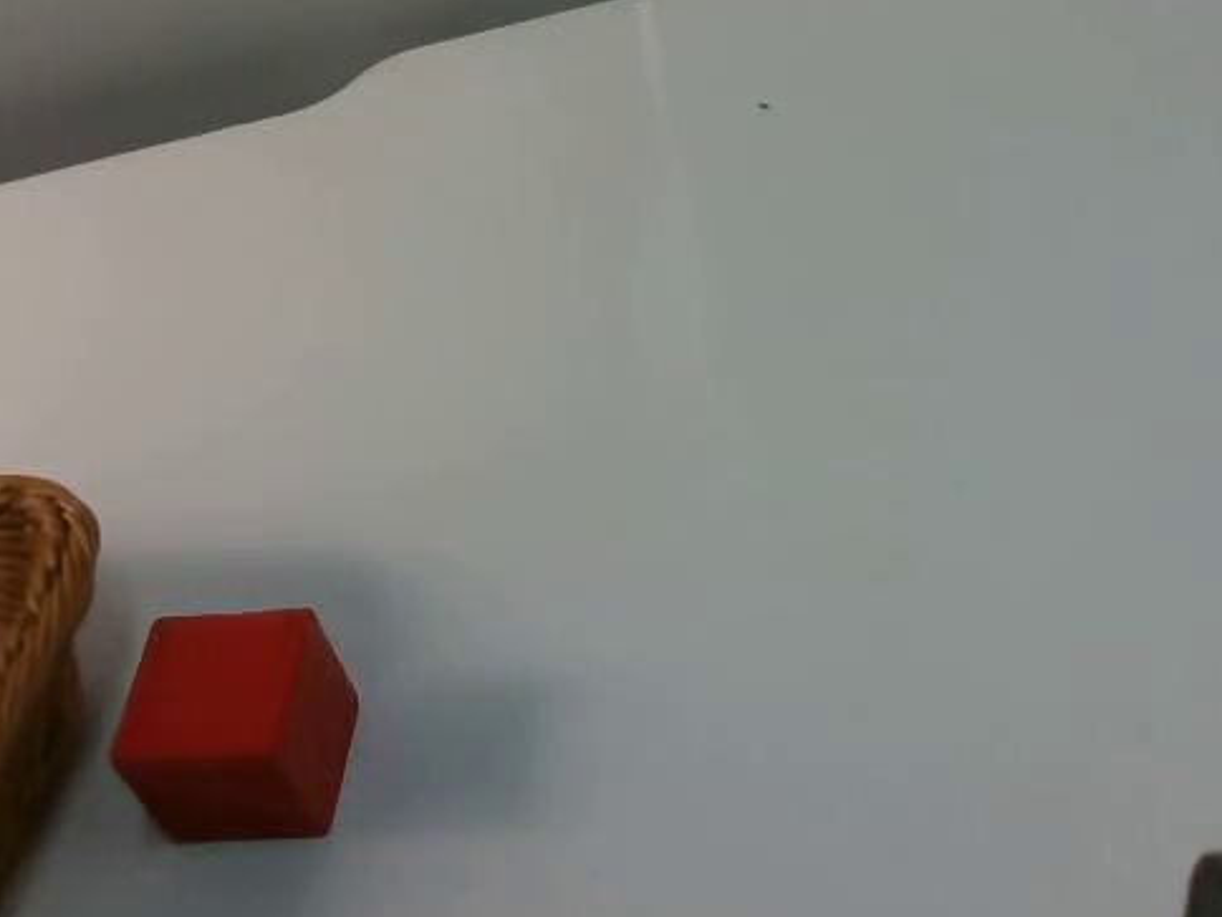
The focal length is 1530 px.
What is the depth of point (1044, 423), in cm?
52.9
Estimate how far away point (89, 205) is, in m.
0.70
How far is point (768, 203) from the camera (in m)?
0.63
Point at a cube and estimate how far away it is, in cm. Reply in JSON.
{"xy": [233, 723], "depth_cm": 43.3}
